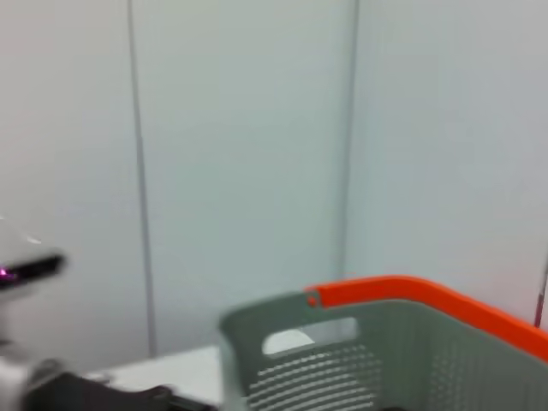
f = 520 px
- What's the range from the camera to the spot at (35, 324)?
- The range from the camera to the spot at (35, 324) is 0.785 meters.
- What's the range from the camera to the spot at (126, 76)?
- The range from the camera to the spot at (126, 76) is 0.707 meters.
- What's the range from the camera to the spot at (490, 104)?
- The range from the camera to the spot at (490, 104) is 0.542 meters.
